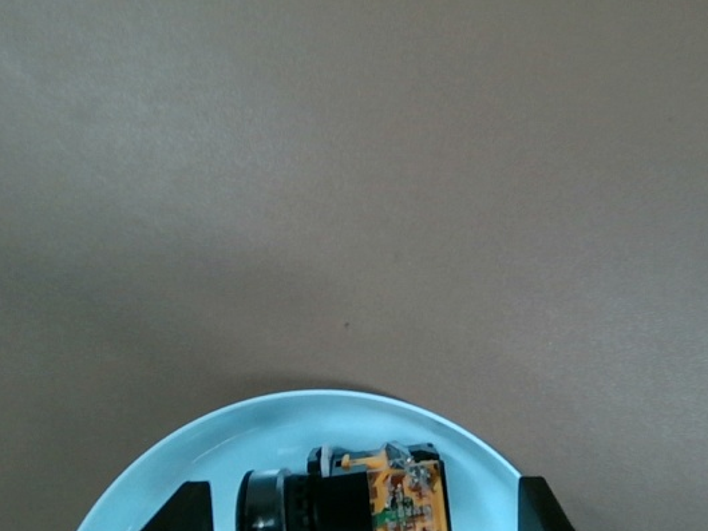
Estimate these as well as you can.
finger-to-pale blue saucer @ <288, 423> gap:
0.04 meters.
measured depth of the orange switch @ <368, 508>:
0.16 meters.
